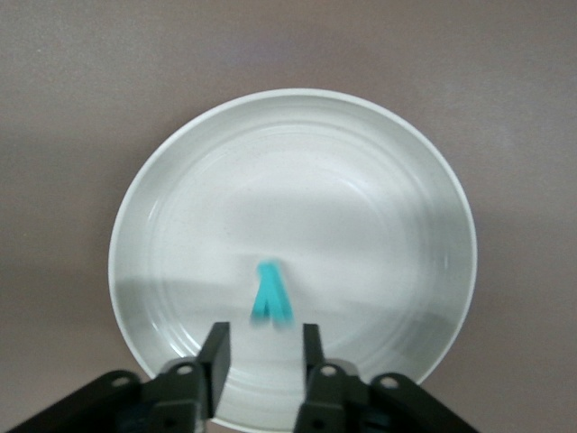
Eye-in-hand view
From where the picture was taken, the beige plate at (180, 226) is about 19.2 cm away.
The end effector points straight at the beige plate at (180, 226) after shifting 5.0 cm left and 5.1 cm up.
